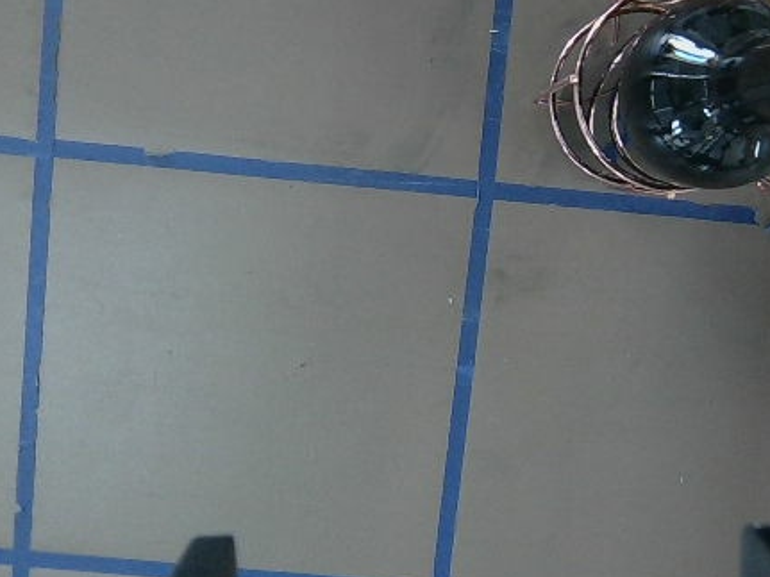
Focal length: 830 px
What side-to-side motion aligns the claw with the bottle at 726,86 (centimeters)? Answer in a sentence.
I need to move sideways to line up with the bottle at 726,86, and the move is 8.7 cm right.
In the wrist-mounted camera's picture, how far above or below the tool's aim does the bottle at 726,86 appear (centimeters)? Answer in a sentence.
Viewed through the wrist-mounted camera, the bottle at 726,86 is displaced vertically from the gripper's boresight by 9.9 cm up.
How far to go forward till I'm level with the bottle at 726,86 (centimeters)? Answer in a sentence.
In the gripper's forward direction, the gap from the tips to the bottle at 726,86 measures 11.9 cm.
